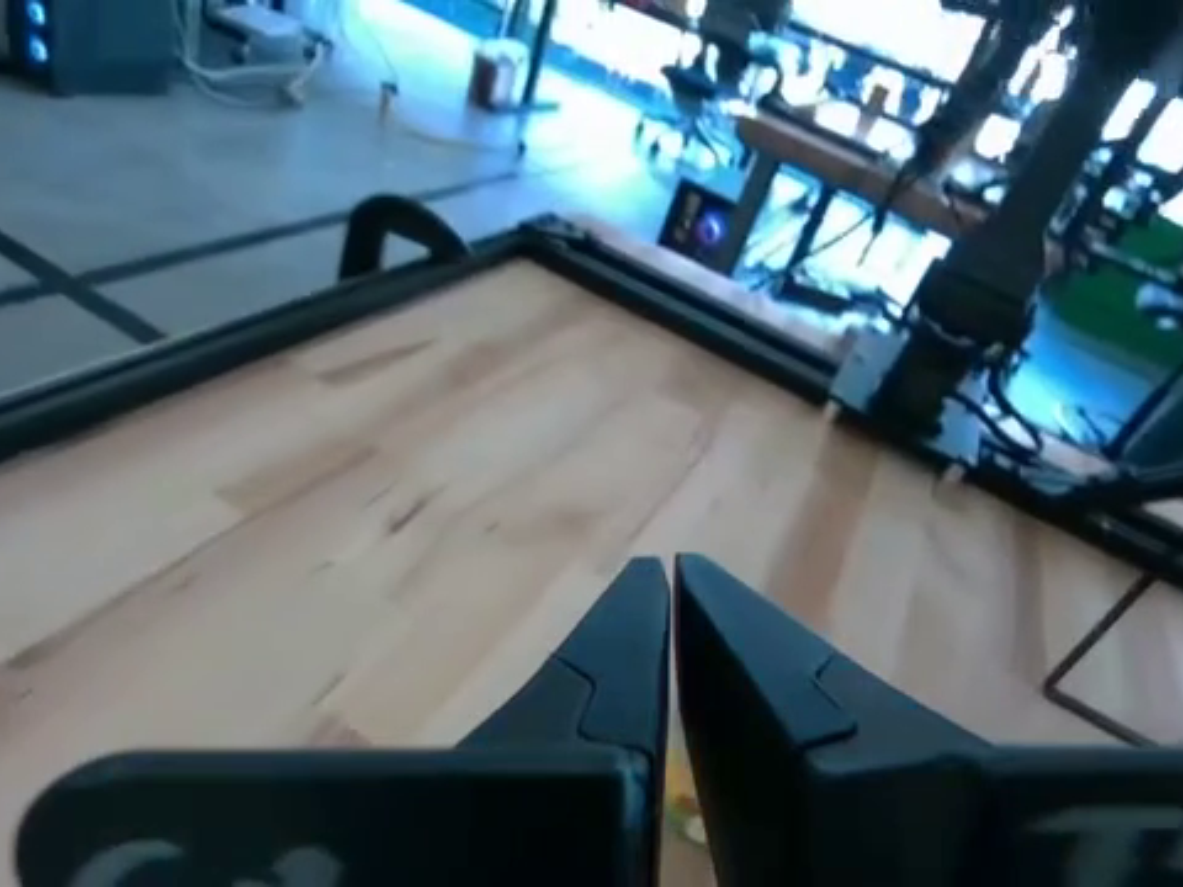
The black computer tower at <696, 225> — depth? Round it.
~279cm
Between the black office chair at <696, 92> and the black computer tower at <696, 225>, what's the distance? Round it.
~188cm
